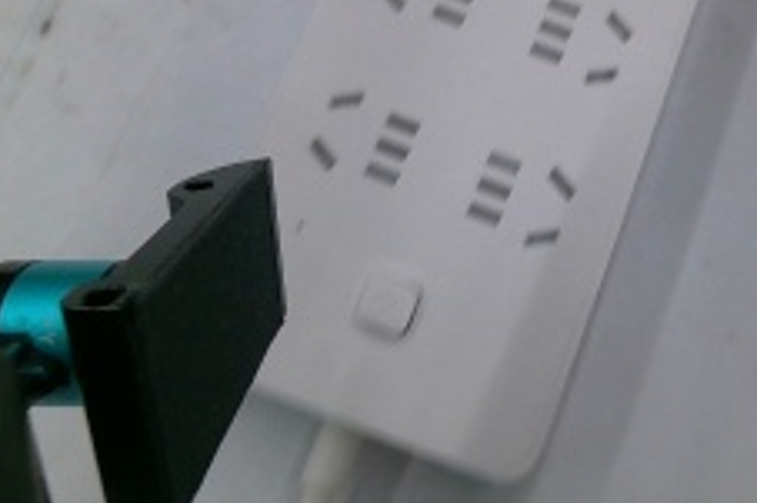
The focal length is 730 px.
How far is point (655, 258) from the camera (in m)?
0.196
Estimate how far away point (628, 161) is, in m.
0.170
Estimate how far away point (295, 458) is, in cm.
18.1
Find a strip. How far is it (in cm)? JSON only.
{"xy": [495, 128], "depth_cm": 17.0}
